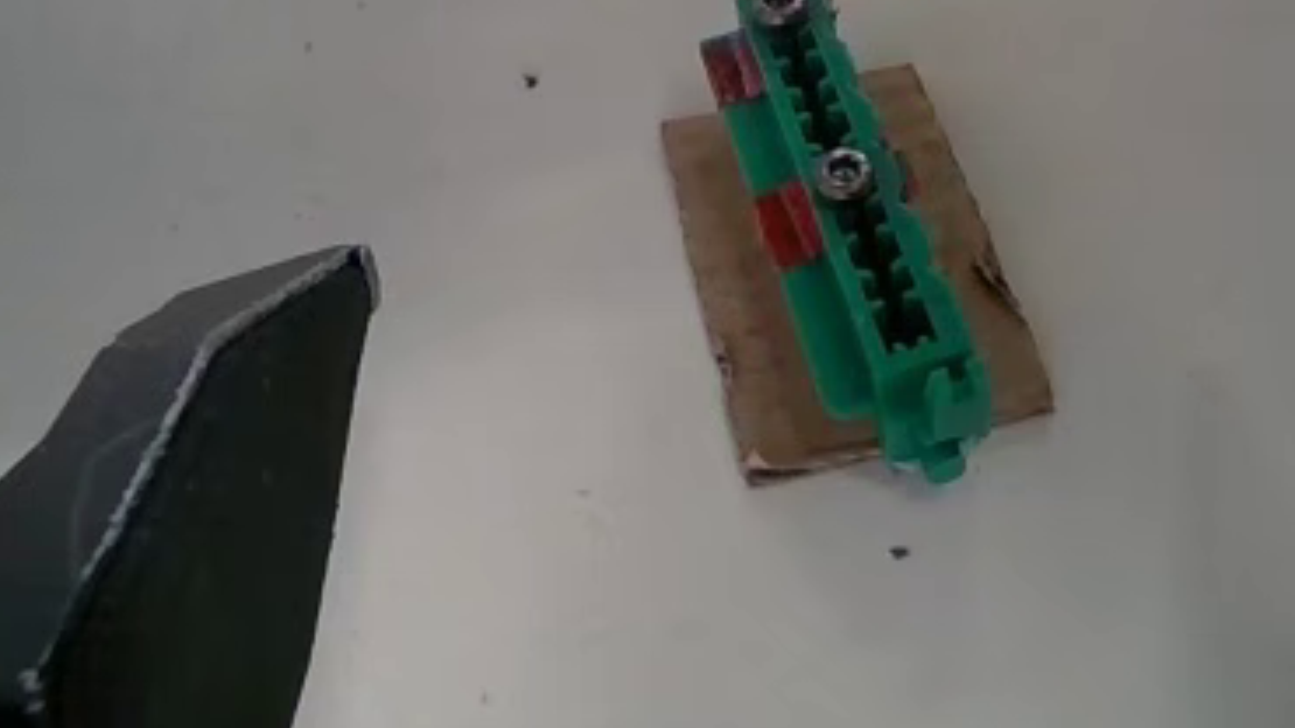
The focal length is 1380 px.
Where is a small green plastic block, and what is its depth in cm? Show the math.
Location: (883, 330)
Edges: (778, 264), (911, 210)
Size in the image = √((911 - 778)² + (264 - 210)²) = 144 px
Actual size ≈ 1.3 cm
Depth = focal length × actual size / size in the image = 1380 × 1.3 / 144 = 12.5 cm
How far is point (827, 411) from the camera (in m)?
0.117
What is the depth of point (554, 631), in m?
0.116
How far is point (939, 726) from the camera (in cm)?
10.9
